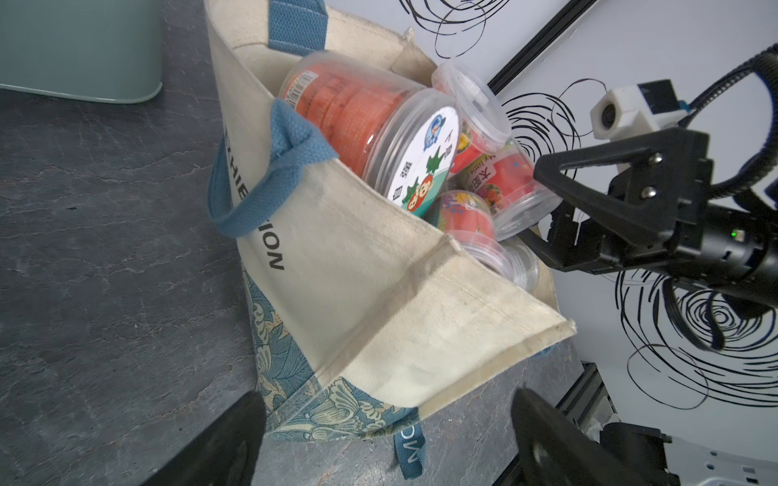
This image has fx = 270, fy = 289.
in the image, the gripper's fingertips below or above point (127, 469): above
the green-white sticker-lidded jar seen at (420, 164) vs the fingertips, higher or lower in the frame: higher
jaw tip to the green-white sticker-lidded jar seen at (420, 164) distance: 10.9 cm
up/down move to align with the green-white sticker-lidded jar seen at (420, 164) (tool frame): up 5.8 cm
